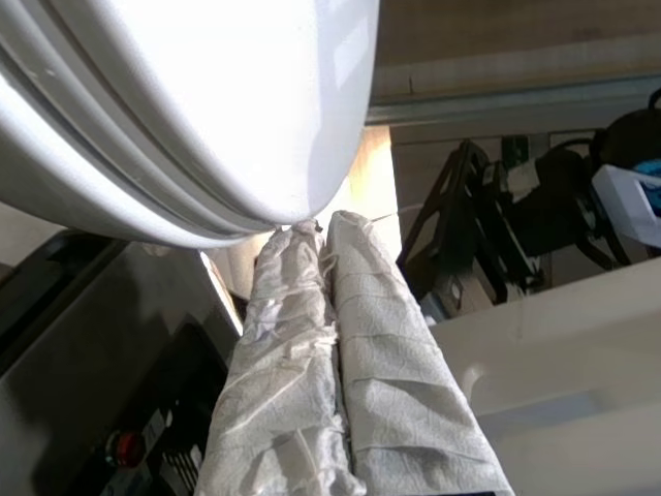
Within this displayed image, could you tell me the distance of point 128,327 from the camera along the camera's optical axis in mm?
474

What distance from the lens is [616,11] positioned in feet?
4.97

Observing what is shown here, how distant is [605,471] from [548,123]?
3.456ft

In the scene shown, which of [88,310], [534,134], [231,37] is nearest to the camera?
[231,37]

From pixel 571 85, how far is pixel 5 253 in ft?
3.14

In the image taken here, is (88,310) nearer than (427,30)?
Yes

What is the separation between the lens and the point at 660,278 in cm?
35.0

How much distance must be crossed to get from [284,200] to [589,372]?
20.5 centimetres

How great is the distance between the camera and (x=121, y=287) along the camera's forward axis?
1.532 ft

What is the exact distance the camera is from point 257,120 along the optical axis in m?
0.21

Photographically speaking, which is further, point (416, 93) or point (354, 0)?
point (416, 93)

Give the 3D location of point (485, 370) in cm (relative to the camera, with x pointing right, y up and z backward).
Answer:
(8.5, -6.9, -38.0)

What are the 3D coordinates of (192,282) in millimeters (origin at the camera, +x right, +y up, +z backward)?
(-120, -30, -571)

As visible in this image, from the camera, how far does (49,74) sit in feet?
0.49

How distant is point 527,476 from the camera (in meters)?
0.29

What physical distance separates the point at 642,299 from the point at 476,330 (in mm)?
90

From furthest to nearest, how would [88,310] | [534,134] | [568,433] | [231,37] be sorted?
[534,134] → [88,310] → [568,433] → [231,37]

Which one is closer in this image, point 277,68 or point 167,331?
point 277,68

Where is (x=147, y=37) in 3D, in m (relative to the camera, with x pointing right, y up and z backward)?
(-0.043, 0.048, -0.153)

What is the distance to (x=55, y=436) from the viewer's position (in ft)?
1.31

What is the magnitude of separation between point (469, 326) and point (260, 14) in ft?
0.82

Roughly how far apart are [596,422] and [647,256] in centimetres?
34.4

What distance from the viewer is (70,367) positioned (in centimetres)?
41.3
